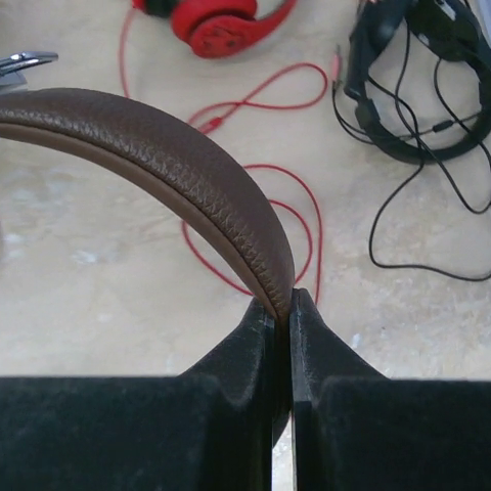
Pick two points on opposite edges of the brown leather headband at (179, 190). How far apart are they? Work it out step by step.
True size ≈ 7.7 cm
Endpoints: (26, 92), (293, 263)
Apparent size = √((293 − 26)² + (263 − 92)²) = 317 px
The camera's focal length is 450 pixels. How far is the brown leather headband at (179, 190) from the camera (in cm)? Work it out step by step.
Depth = focal length × true size / apparent size = 450 × 7.7 / 317 = 10.9 cm
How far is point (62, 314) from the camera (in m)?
0.429
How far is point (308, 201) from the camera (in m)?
0.470
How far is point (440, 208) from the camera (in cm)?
48.6
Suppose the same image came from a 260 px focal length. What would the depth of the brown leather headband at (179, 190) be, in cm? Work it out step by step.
Depth = focal length × true size / apparent size = 260 × 7.7 / 317 = 6.3 cm
